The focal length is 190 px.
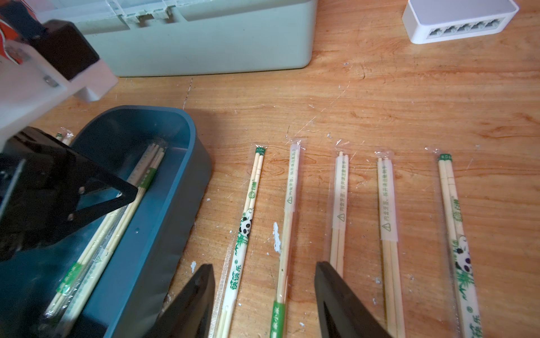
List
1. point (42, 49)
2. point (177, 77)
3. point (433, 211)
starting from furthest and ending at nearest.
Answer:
point (177, 77) → point (433, 211) → point (42, 49)

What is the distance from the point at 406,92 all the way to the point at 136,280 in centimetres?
32.7

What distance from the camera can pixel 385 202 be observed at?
179 mm

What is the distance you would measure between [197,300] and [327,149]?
19.1 cm

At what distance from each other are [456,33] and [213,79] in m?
0.350

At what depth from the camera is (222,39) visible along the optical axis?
0.257 metres

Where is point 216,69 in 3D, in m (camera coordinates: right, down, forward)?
(-0.078, -0.146, 0.313)

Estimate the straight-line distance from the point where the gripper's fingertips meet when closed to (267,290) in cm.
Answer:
9.7

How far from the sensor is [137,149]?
0.902 feet

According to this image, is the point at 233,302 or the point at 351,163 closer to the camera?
the point at 233,302

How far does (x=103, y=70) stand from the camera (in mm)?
163

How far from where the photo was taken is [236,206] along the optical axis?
0.707 feet

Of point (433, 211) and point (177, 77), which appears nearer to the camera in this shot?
point (433, 211)

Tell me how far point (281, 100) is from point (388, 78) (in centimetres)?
14.2

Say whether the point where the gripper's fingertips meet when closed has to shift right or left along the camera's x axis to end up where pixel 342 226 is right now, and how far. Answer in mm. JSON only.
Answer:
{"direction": "right", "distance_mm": 74}

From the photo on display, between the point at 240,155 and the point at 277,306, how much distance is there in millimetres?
155

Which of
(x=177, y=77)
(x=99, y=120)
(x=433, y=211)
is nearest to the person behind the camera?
(x=433, y=211)

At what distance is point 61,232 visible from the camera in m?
0.150

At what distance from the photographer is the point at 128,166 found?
10.55 inches

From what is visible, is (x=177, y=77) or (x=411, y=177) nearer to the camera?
(x=411, y=177)

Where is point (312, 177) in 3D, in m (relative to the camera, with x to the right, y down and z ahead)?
(0.053, 0.014, 0.212)

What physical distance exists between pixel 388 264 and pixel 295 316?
0.090 meters

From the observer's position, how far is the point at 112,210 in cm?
19.0

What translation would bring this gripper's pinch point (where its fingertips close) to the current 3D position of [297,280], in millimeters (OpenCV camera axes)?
(29, 48, 77)

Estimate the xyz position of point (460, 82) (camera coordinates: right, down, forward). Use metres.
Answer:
(0.233, -0.091, 0.224)

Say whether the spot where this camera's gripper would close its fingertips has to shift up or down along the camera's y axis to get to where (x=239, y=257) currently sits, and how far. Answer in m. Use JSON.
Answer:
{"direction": "down", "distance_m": 0.035}

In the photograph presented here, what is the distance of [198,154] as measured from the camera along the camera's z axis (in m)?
0.198
